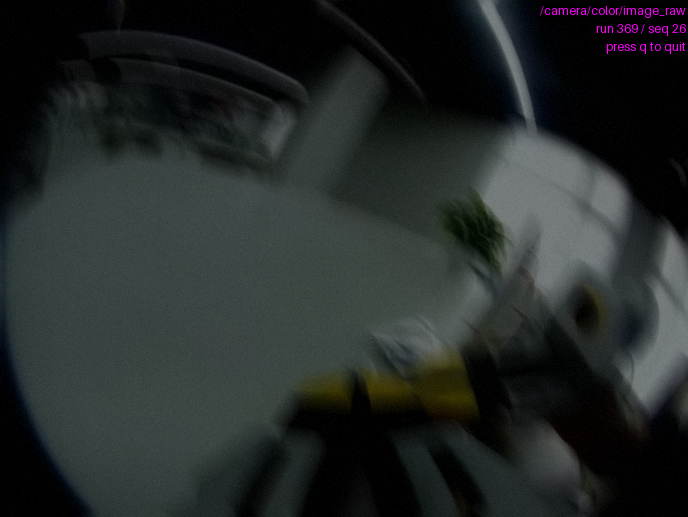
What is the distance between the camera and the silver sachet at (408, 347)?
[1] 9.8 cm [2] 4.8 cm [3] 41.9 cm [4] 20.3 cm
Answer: 4
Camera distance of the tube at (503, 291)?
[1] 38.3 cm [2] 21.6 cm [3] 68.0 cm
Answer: 2
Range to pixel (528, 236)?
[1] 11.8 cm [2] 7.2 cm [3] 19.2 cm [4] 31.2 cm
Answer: 3
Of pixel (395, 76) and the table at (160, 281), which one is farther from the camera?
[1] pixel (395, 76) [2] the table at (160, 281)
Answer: 1
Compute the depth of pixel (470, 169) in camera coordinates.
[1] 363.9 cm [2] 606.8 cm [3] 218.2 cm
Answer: 3
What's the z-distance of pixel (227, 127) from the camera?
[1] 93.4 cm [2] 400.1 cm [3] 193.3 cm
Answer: 2
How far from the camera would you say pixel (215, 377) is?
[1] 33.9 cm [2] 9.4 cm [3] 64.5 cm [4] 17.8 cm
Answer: 2
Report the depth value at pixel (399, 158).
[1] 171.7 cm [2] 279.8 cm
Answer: 2
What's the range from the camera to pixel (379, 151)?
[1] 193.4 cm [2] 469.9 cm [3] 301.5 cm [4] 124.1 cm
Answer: 3
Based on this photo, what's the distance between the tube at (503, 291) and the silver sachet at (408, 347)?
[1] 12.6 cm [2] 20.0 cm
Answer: 1
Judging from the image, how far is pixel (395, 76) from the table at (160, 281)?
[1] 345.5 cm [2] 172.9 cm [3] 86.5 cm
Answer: 1
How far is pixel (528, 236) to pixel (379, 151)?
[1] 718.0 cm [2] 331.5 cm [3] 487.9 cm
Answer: 2
